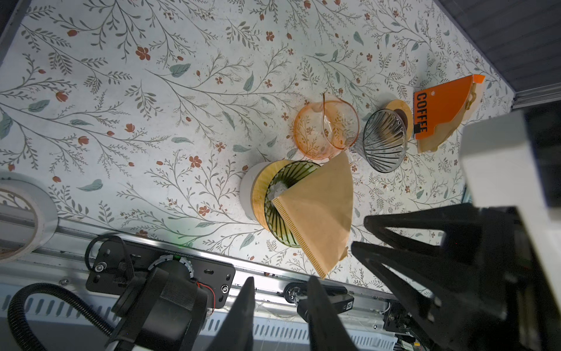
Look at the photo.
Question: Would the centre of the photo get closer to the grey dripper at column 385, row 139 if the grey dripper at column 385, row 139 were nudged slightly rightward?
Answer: no

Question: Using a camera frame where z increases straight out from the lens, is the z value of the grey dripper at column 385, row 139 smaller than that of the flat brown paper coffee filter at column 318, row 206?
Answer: no

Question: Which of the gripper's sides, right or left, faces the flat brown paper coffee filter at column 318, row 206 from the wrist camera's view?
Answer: right

